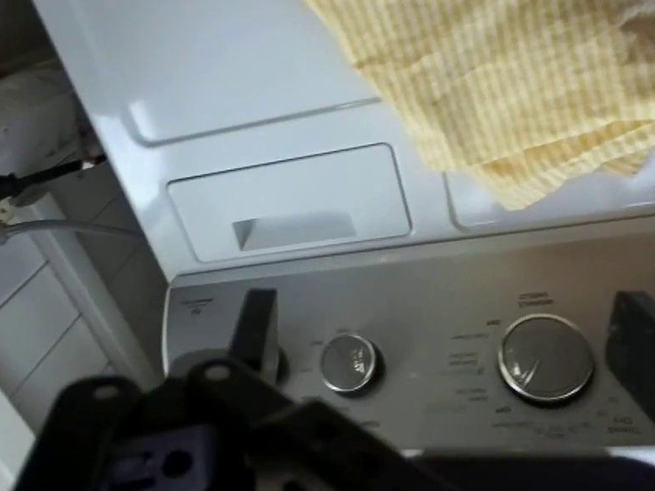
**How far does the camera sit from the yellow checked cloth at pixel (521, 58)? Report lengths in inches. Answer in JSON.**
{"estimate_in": 15.2}

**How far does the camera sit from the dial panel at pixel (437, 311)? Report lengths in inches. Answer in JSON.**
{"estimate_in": 21.2}

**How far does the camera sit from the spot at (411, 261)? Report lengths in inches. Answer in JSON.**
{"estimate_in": 22.7}

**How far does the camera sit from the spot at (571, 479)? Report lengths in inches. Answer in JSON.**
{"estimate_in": 3.5}

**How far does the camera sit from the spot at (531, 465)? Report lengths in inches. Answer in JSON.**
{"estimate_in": 3.7}

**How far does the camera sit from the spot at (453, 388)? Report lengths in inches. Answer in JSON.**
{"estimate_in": 19.5}

